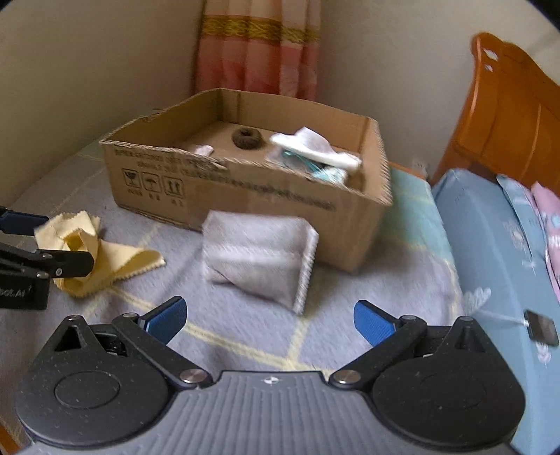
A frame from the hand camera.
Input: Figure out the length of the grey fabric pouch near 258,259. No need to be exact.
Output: 84 millimetres
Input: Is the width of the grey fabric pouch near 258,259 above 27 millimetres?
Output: yes
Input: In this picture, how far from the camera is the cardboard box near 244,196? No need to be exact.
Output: 189 millimetres
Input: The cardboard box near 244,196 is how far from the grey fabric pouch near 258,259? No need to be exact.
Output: 47 millimetres
